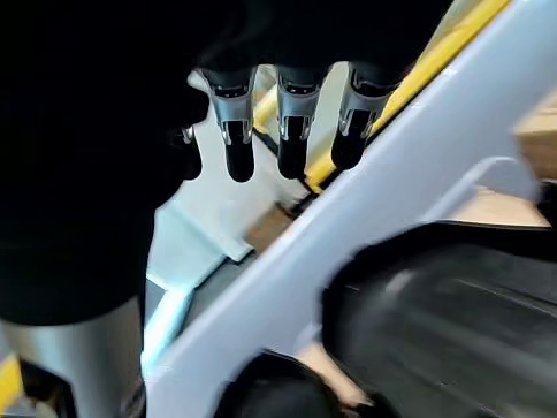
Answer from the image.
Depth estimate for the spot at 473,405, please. 5.4 inches, roughly.
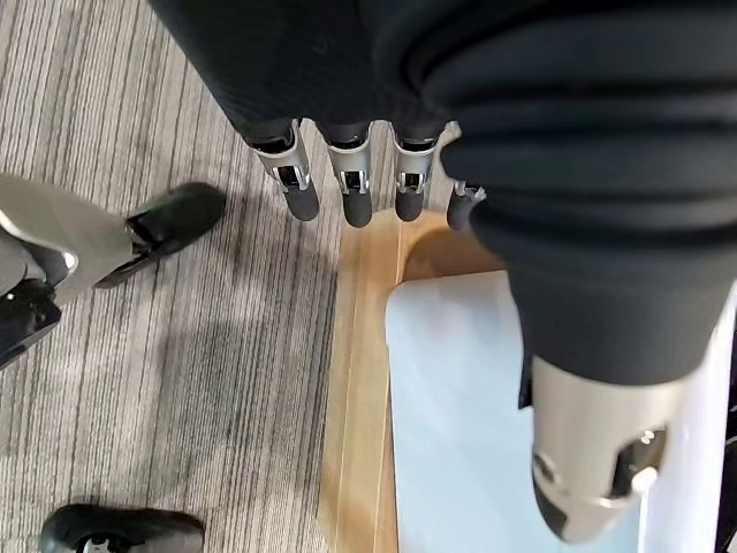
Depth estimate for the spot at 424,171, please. 6.2 inches, roughly.
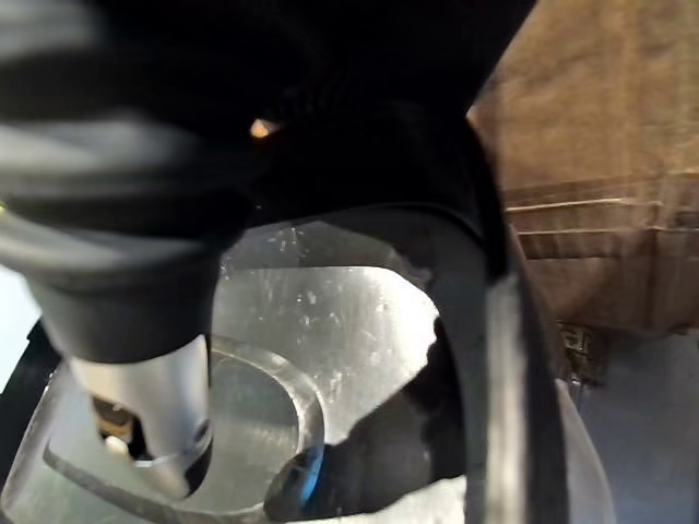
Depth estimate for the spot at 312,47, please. 2.7 inches, roughly.
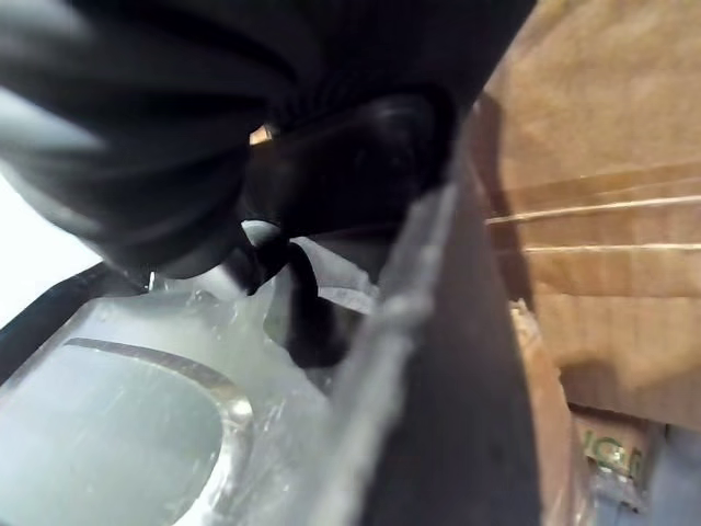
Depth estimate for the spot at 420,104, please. 3.1 inches, roughly.
